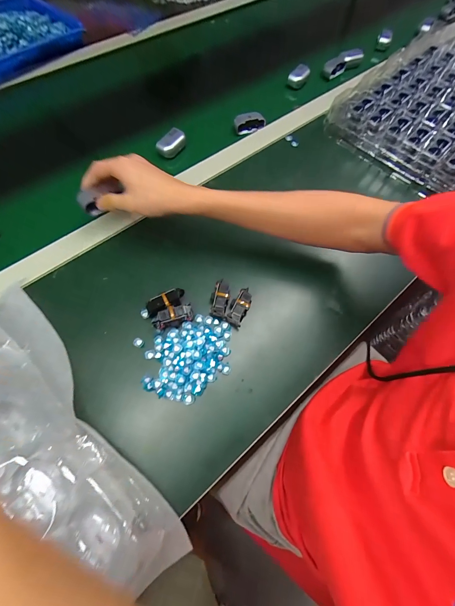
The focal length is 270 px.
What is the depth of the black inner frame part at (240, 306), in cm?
36.3
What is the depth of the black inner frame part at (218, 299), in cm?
36.5
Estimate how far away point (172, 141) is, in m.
0.47
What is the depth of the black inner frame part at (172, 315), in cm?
34.8
